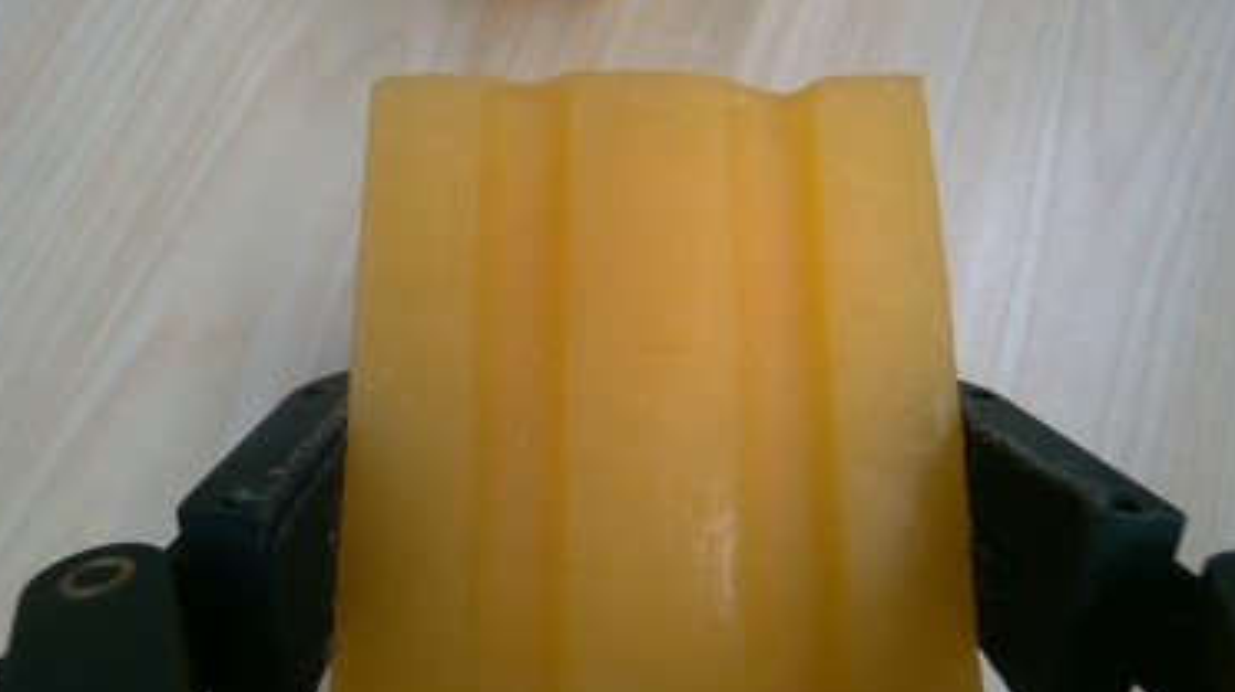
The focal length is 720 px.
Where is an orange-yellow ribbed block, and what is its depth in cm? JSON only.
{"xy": [657, 577], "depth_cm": 7.2}
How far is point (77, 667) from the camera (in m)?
0.05
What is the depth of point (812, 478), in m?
0.07
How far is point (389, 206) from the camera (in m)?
0.08
